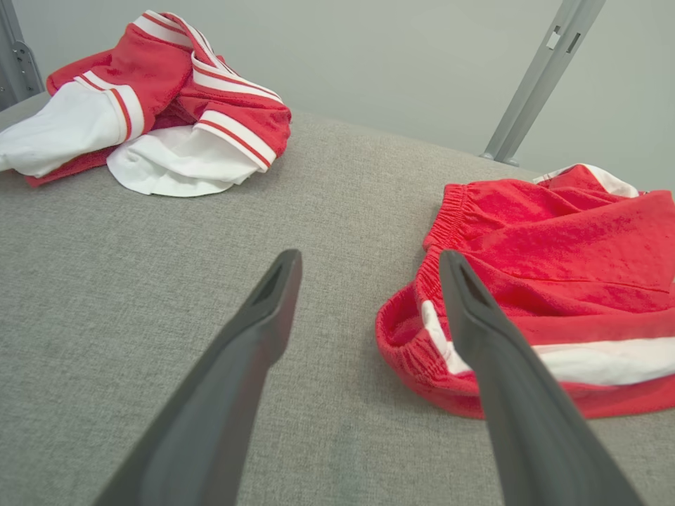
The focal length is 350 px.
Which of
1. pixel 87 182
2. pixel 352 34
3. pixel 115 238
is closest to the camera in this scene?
pixel 115 238

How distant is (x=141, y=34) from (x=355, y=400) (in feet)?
1.017

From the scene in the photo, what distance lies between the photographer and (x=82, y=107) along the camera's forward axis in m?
0.238

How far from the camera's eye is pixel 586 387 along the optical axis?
0.160m

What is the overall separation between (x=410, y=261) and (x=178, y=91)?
21.6cm

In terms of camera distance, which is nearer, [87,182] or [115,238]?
[115,238]

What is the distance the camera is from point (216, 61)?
272mm

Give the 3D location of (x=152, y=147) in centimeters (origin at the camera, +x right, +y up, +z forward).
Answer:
(-12.7, 7.3, 24.1)

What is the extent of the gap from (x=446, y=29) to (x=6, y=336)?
0.653 meters

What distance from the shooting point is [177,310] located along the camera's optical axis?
0.605 feet

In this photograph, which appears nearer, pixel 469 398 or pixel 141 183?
pixel 469 398

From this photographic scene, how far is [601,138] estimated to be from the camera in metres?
0.641

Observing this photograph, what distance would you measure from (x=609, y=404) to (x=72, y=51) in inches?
35.23

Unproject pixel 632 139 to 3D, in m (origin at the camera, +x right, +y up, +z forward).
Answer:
(0.598, 0.230, 0.634)

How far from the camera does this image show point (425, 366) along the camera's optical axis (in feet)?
0.459

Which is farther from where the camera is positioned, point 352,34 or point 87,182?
point 352,34

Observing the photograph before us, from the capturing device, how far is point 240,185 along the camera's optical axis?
0.257 meters

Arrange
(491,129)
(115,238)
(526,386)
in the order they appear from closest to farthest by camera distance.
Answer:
(526,386)
(115,238)
(491,129)

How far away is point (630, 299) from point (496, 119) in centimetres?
53.4

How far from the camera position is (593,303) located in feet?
0.661

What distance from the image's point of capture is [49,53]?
62.4cm

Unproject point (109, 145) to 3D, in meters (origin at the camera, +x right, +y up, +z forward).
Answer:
(-0.156, 0.073, 0.238)

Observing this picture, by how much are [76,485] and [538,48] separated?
75.1cm
